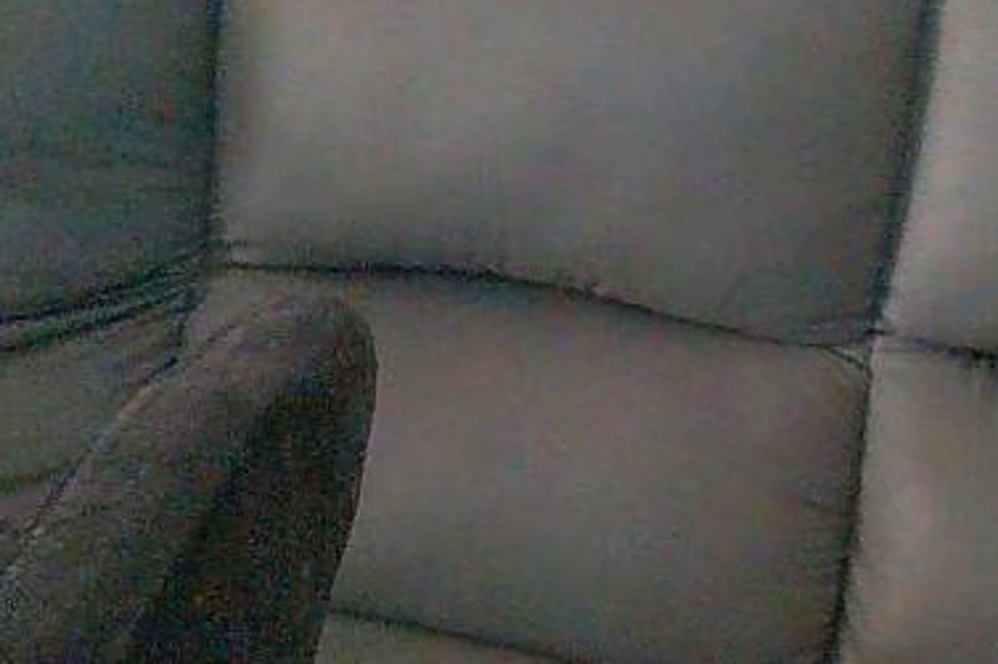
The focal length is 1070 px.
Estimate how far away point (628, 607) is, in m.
0.730
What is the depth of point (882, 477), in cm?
74.5
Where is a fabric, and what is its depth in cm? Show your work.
Pixel: (544, 54)
Edge pixels: (227, 25), (910, 110)
Size in the image = sqrt((910 - 227)^2 + (110 - 25)^2) = 688 px
Actual size ≈ 49.9 cm
Depth = focal length * actual size / size in the image = 1070 * 49.9 / 688 = 77.6 cm
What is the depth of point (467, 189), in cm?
75.1
